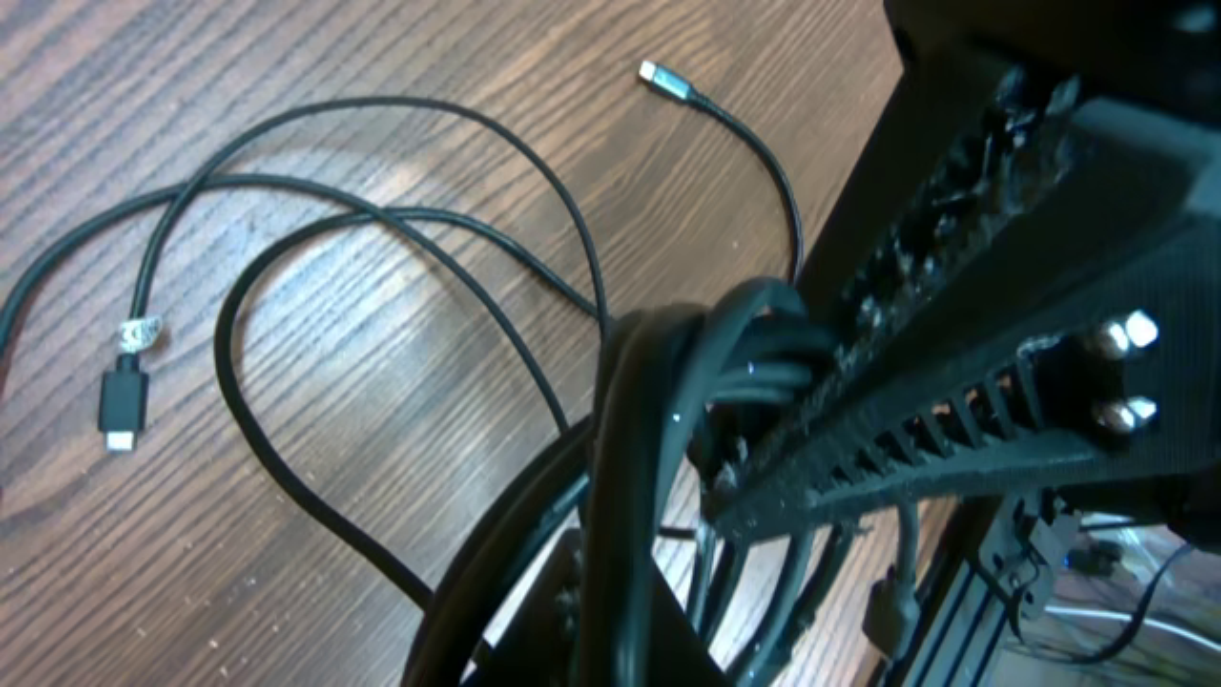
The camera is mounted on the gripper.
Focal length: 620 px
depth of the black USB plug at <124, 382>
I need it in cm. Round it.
Roughly 21 cm
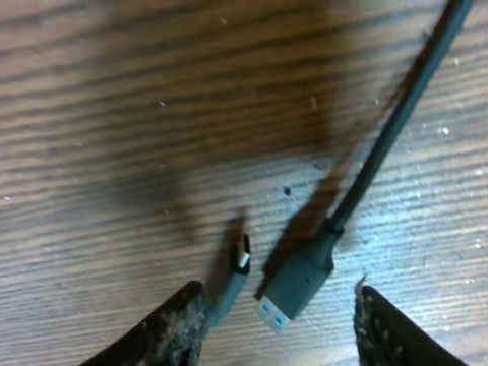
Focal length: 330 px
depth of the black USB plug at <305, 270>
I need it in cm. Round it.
Roughly 10 cm
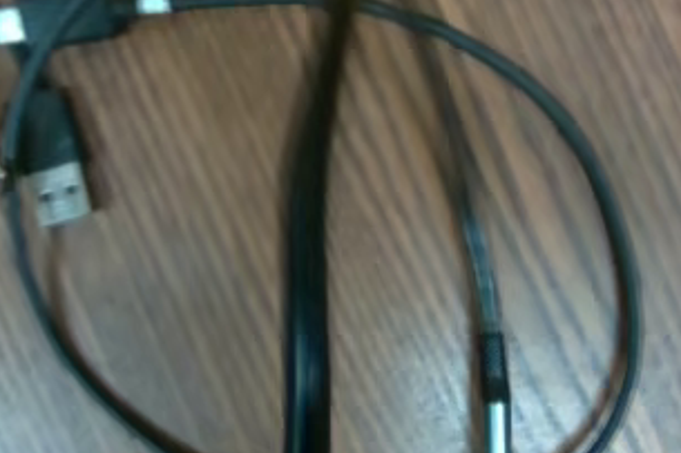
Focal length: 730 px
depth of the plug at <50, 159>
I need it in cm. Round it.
Roughly 17 cm
